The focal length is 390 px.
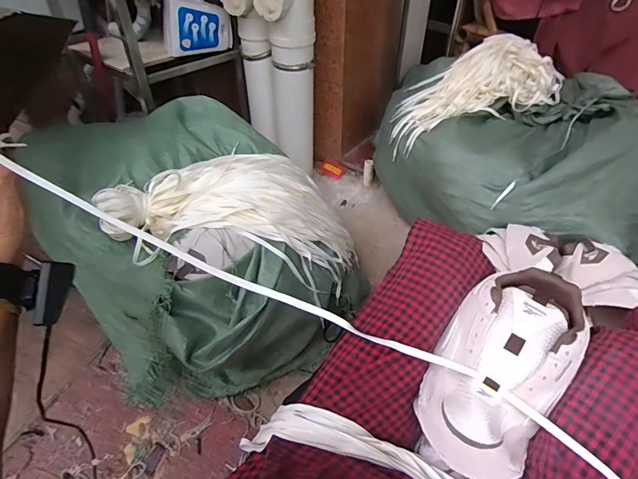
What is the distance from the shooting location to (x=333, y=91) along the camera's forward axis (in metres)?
1.112

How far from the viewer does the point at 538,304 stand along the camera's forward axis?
42.4 cm

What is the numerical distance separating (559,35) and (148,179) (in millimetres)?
1171

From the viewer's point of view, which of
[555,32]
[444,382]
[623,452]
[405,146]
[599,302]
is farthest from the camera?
[555,32]

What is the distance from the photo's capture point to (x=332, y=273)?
794 millimetres

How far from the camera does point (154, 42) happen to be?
1103 millimetres

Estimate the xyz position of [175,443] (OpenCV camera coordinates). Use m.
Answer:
(-0.297, 0.421, 0.813)

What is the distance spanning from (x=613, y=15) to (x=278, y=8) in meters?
0.904

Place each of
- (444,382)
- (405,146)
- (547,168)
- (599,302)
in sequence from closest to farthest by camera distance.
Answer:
1. (444,382)
2. (599,302)
3. (547,168)
4. (405,146)

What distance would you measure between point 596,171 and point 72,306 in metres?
1.187

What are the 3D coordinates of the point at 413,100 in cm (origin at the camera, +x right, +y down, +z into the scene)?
(23.7, -34.8, 98.3)

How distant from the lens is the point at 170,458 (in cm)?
79.1

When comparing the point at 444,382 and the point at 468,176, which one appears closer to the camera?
the point at 444,382

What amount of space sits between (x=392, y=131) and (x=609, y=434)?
0.761 m

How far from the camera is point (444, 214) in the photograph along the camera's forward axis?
2.928 feet

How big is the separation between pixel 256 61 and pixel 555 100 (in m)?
0.755

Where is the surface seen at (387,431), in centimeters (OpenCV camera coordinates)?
(7.7, 21.4, 43.9)

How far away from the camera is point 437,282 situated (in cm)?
47.7

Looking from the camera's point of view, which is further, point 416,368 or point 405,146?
point 405,146

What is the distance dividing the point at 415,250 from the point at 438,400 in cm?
18.2

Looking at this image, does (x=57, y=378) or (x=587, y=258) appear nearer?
(x=587, y=258)

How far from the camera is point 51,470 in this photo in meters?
0.772

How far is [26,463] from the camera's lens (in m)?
0.769
